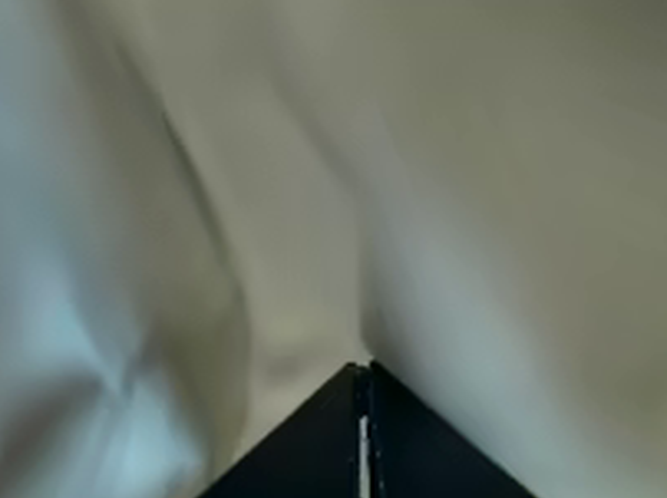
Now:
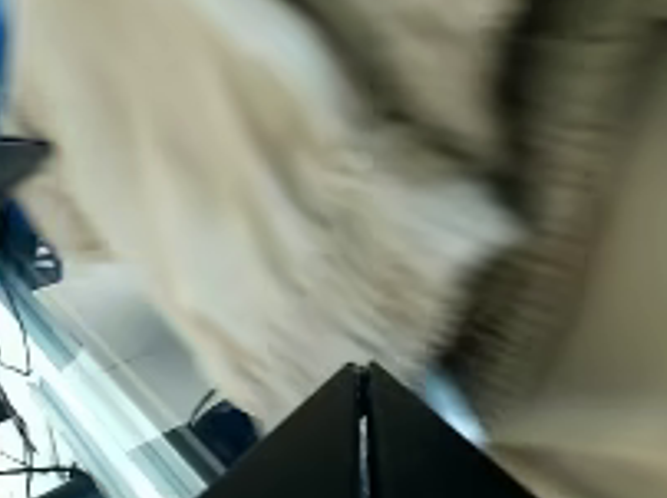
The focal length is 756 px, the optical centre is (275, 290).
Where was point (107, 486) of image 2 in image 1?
out of view
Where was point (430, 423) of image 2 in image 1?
on the gripper
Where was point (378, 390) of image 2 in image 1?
on the gripper
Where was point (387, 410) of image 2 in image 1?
on the gripper
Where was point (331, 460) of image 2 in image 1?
on the gripper
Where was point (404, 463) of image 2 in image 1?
on the gripper
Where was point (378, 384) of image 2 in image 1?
on the gripper
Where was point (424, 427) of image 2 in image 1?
on the gripper
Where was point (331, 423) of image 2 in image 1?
on the gripper
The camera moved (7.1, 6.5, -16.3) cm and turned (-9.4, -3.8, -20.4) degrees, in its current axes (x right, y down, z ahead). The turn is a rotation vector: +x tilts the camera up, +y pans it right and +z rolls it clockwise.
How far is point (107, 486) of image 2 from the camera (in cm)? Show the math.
In image 1: out of view, so can't triangulate
Depth ≈ 67.9 cm
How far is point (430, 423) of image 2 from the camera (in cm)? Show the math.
In image 1: it moves with the camera, so can't triangulate
Depth ≈ 13.1 cm
